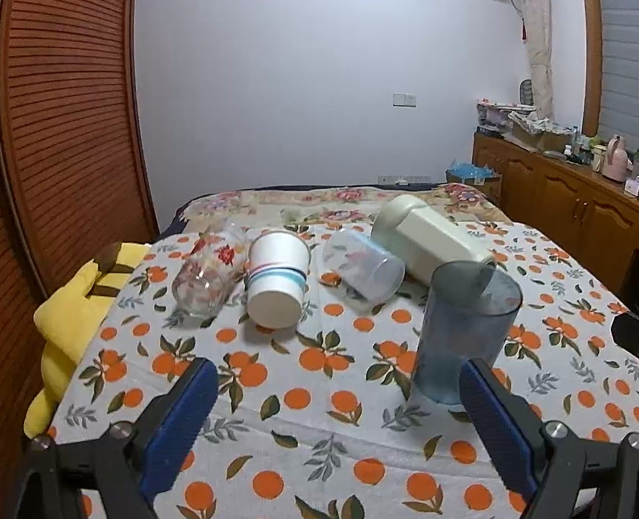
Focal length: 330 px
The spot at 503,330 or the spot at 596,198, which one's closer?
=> the spot at 503,330
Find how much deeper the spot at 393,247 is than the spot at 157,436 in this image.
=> 29.4 cm
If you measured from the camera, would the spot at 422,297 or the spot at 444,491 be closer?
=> the spot at 444,491
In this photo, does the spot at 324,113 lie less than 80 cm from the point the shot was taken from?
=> no
